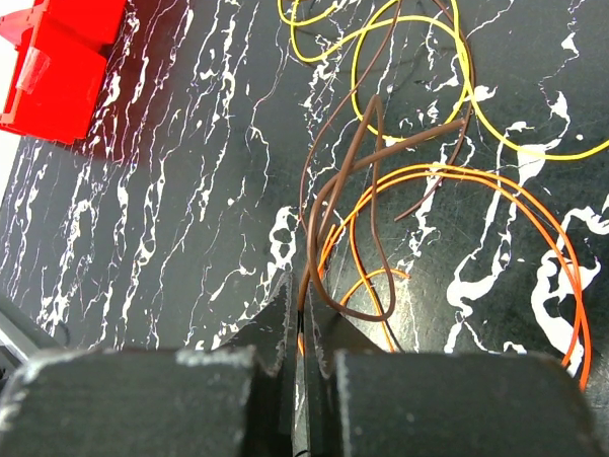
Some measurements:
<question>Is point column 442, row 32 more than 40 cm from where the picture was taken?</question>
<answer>No.</answer>
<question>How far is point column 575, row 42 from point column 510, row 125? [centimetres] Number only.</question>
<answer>4.9</answer>
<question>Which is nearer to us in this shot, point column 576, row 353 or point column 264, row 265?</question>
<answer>point column 576, row 353</answer>
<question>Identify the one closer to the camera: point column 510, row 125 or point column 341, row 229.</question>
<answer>point column 510, row 125</answer>
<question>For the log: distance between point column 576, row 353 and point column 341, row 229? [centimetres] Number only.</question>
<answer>13.8</answer>
